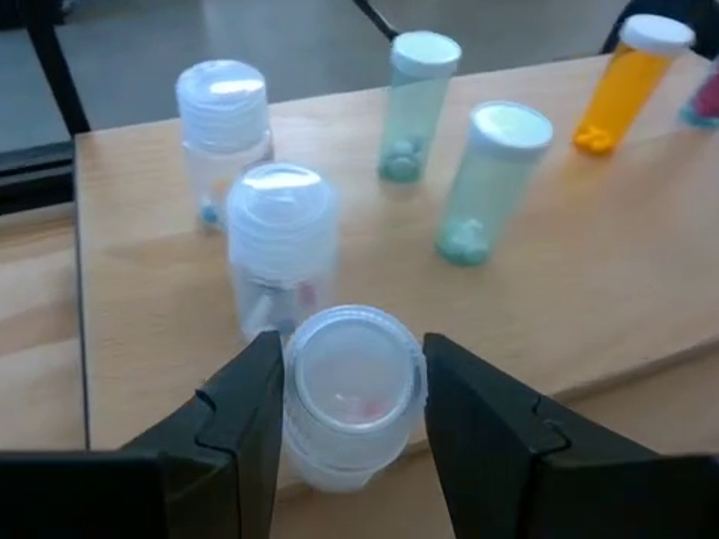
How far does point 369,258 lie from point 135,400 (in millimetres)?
100

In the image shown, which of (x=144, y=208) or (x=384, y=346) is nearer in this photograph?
(x=384, y=346)

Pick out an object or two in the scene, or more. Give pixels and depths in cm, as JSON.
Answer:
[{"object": "shelf", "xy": [614, 270], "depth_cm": 20.6}, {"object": "whitish medicine bottle", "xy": [352, 381], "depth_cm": 11.1}, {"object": "orange bottle", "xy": [626, 78], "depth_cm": 23.7}]

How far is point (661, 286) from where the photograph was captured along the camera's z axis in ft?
0.669

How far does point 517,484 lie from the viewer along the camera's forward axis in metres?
0.067

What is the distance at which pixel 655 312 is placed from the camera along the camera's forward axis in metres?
0.195

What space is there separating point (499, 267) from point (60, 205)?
231 mm

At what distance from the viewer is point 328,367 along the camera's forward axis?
0.361 feet

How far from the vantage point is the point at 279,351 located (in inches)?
3.65

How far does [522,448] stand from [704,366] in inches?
8.90

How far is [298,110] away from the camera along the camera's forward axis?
0.865ft

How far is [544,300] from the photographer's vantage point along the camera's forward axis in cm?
19.1

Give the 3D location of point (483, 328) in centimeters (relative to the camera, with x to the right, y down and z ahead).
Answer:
(4.4, 2.1, 17.9)

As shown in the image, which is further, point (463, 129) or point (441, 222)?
point (463, 129)

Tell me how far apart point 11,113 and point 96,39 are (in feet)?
1.915

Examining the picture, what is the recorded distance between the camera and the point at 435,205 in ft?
0.729

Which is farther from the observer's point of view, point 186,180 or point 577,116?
point 577,116

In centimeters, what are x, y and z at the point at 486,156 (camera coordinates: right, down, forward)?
(4.2, -3.8, 16.6)
